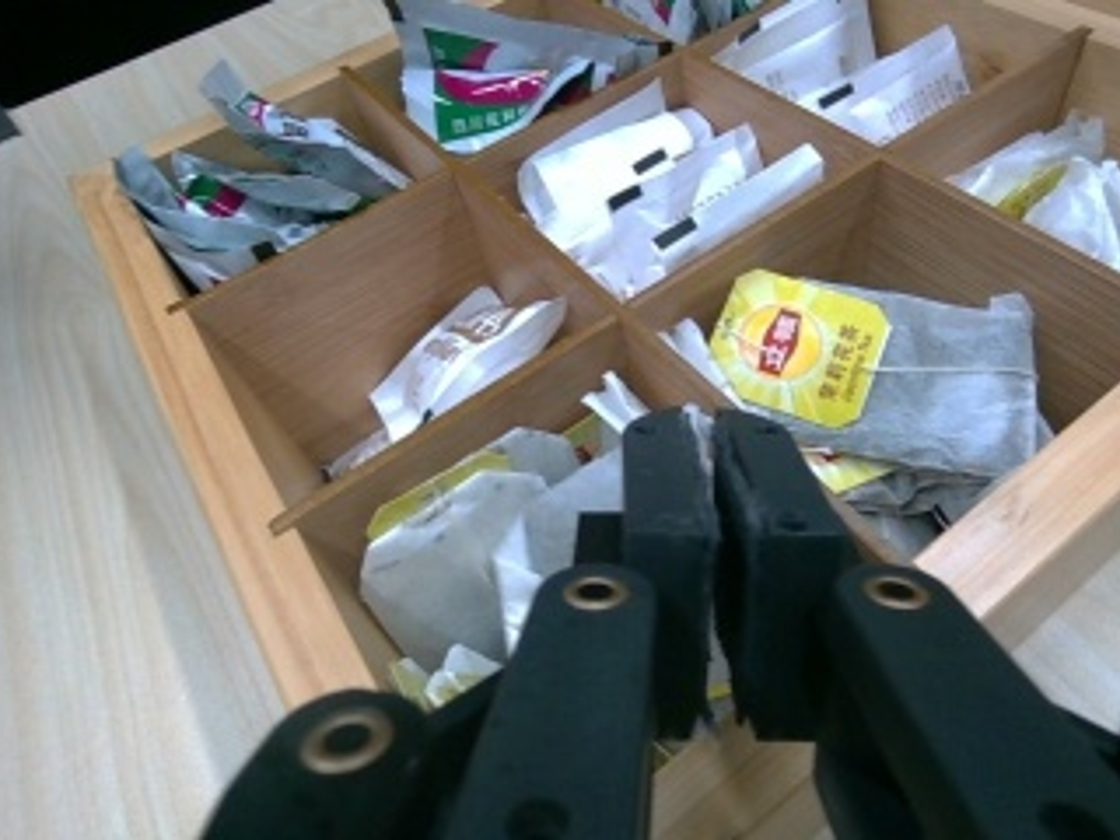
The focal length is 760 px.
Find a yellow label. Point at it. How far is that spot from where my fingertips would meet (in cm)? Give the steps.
Where the fingertips would meet: at (692, 463), depth ≈ 11.2 cm
Yellow label: at (799, 334), depth ≈ 15.0 cm
Ahead = object depth − fingertip depth = 15.0 − 11.2 = 3.8 cm
Right of the fingertips ≈ 2.4 cm
Down from the fingertips ≈ -2.3 cm
Straight-line distance = √(ahead² + right² + down²) = √(3.8² + 2.4² + (-2.3)²) = 5.0 cm
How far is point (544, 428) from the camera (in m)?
0.14
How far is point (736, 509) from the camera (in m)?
0.08
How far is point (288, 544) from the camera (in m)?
0.12
